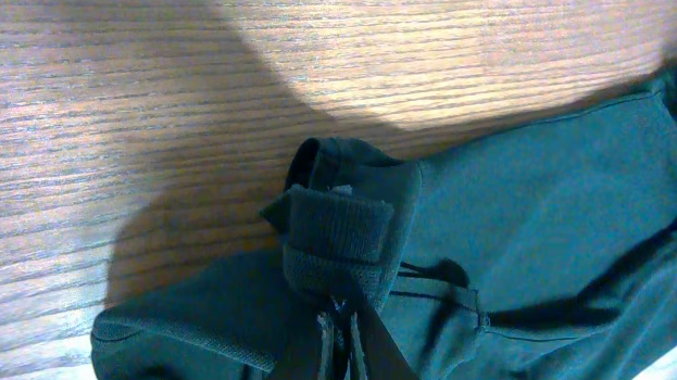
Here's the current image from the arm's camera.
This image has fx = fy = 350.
How far into the scene is the ribbed cuff located at x=340, y=240, counting from the camera?
A) 21 cm
B) 10 cm
Answer: B
Let me know the depth of the point at x=47, y=136.
A) 8 cm
B) 33 cm
C) 17 cm
D) 4 cm
Answer: C
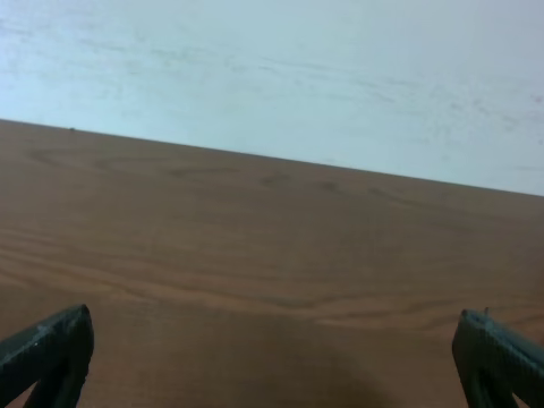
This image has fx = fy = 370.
How far into the scene is the point at x=527, y=249, counting from the camera?
A) 29 cm
B) 48 cm
Answer: B
Let me know the depth of the white wall located at x=277, y=78.
A) 155 cm
B) 110 cm
C) 78 cm
D) 55 cm
Answer: D
